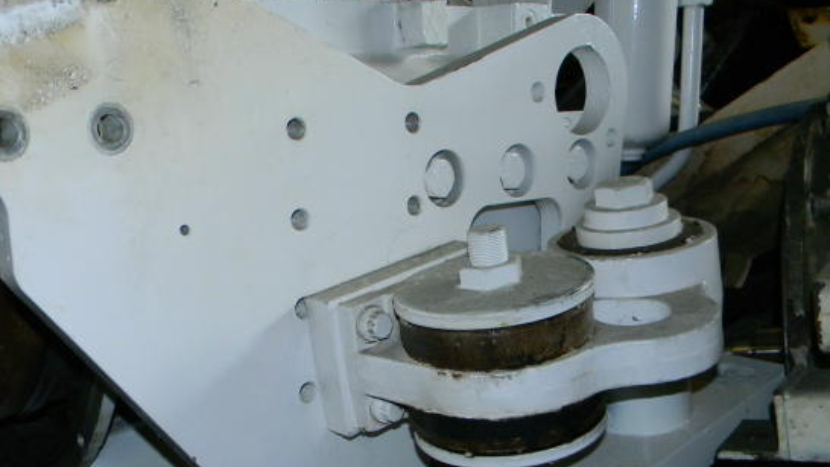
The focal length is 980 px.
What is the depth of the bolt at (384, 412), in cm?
91.8
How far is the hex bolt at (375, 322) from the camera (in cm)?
89.2
